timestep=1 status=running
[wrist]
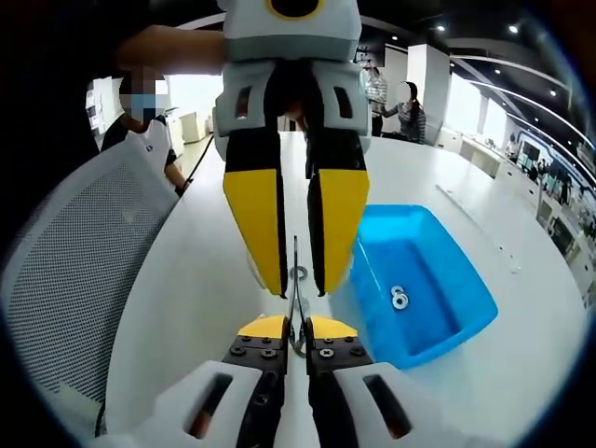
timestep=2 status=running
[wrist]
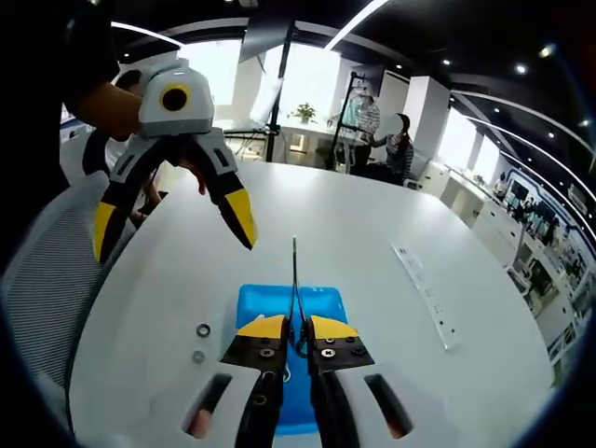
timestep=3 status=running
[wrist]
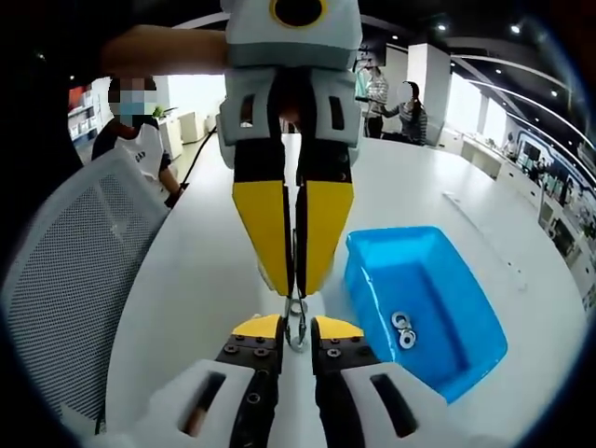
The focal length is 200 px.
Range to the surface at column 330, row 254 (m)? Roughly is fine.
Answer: 0.08 meters
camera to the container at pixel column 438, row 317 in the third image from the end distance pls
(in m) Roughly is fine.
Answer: 0.15 meters
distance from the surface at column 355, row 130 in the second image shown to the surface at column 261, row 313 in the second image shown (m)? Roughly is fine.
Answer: 1.84 meters
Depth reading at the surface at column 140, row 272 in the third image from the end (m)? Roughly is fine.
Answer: 0.18 meters
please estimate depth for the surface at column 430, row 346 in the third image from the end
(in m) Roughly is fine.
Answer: 0.13 meters
